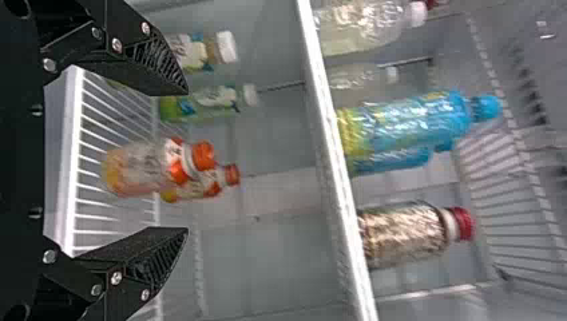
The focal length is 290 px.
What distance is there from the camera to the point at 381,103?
0.345 metres

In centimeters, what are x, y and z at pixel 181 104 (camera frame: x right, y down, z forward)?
(-18.9, -9.6, 51.4)

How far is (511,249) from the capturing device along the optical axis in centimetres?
52.6

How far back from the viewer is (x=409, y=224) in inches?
11.72

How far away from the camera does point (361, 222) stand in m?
0.306

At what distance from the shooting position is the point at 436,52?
23.85 inches

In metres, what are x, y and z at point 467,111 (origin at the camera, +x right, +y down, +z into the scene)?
(0.203, -0.054, 0.327)

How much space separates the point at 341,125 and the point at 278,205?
313 millimetres

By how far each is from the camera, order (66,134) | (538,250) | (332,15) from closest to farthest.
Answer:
(66,134), (332,15), (538,250)

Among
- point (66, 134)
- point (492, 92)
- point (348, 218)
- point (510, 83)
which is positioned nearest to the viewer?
point (348, 218)

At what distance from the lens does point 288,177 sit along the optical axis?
0.618 m

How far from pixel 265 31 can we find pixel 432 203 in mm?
455

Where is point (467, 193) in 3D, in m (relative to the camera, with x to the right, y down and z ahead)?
(0.356, 0.068, 0.573)

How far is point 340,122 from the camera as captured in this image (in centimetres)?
33.8

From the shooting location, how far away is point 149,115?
1.680 ft

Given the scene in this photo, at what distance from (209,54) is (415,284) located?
54.0 cm

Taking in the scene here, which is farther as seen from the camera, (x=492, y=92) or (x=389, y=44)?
(x=389, y=44)

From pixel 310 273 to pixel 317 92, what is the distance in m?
0.400

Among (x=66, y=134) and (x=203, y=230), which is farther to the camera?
(x=203, y=230)

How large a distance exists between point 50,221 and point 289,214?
0.540m

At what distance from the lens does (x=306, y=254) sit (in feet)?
1.897

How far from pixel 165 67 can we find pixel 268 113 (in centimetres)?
52.3
